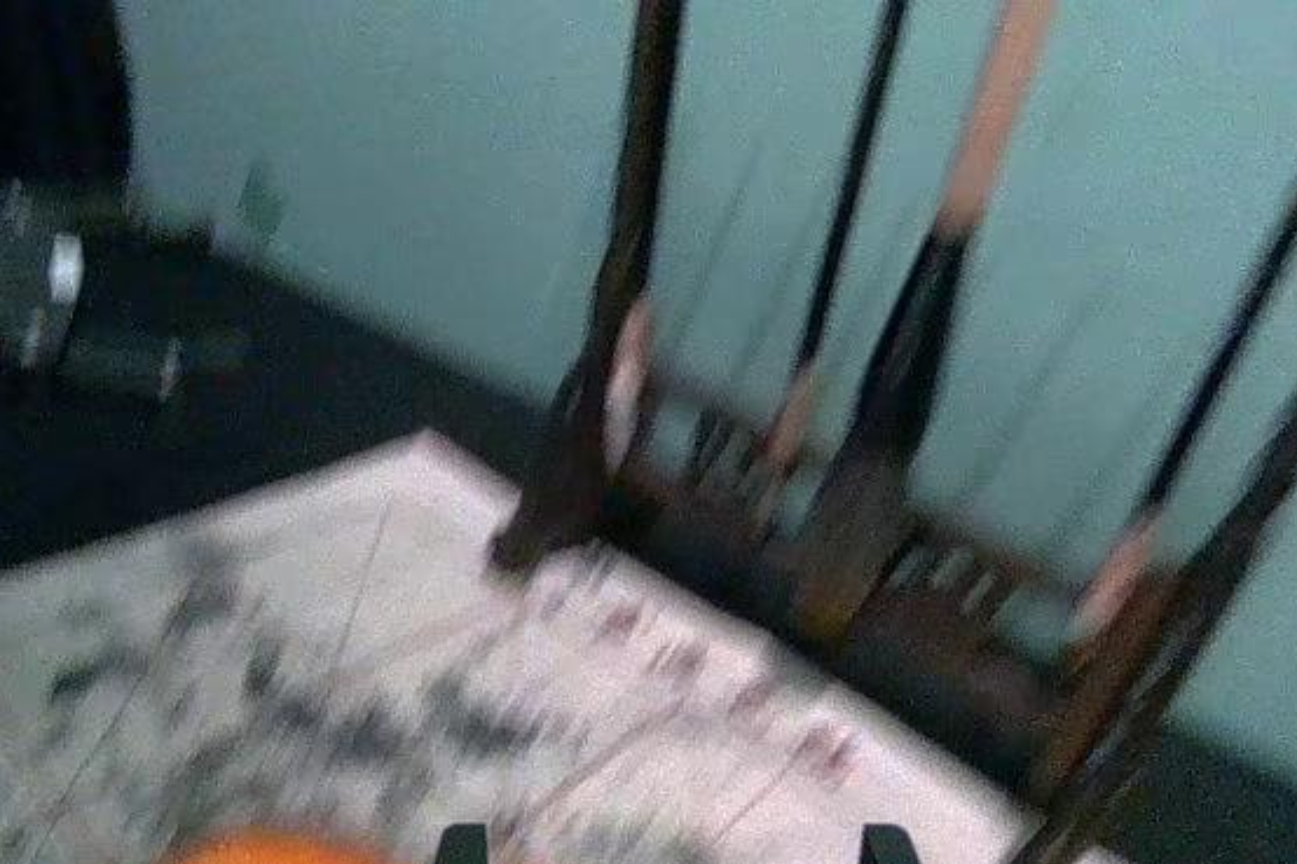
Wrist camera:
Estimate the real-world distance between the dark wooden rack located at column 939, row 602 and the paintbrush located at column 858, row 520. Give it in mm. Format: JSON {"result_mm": 48}
